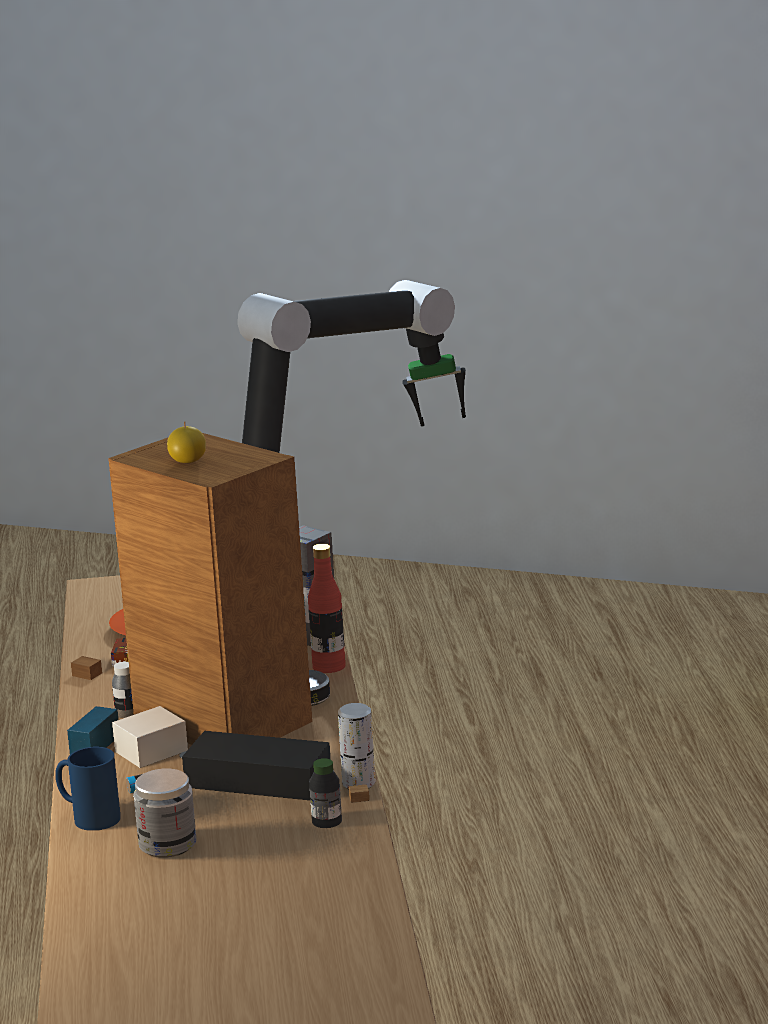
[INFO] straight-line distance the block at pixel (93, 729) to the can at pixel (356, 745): 0.47 m
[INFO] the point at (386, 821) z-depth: 3.39 m
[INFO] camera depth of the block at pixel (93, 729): 3.63 m
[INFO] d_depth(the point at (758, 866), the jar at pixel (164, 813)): 1.65 m
